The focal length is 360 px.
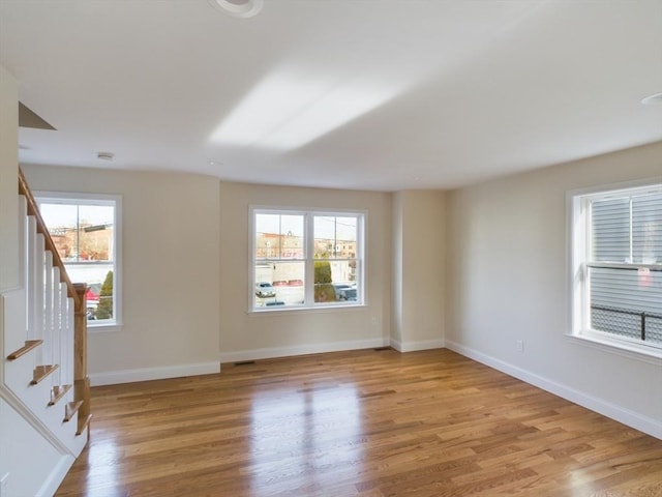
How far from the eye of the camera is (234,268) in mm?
4758

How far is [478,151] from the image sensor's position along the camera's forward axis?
3.18 meters

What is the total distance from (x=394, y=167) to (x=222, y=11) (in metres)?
2.70

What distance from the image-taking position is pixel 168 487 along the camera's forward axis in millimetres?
2268

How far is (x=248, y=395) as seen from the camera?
3.70 m

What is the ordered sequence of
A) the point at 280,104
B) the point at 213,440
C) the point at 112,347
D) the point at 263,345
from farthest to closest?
1. the point at 263,345
2. the point at 112,347
3. the point at 213,440
4. the point at 280,104

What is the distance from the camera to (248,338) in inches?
190

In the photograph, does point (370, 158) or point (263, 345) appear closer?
point (370, 158)

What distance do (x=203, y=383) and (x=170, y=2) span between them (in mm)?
3732

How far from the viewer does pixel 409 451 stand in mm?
2672

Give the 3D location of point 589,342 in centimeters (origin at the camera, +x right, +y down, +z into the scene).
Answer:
(243, 88, 341)

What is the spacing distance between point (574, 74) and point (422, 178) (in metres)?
2.66

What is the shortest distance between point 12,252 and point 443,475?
2847 millimetres

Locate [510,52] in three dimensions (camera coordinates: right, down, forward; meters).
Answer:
(0.78, -0.85, 1.58)

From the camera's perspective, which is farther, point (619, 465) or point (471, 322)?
point (471, 322)

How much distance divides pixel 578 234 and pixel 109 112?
413 centimetres

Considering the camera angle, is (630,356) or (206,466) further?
(630,356)

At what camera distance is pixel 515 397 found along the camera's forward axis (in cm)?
367

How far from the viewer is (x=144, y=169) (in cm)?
400

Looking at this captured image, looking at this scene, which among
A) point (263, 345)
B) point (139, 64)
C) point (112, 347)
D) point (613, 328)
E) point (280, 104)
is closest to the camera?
point (139, 64)

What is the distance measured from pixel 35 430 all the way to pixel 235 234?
2.99 m

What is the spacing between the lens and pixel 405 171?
4012 mm

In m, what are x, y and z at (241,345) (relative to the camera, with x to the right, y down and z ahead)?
(-1.19, 1.28, 4.80)
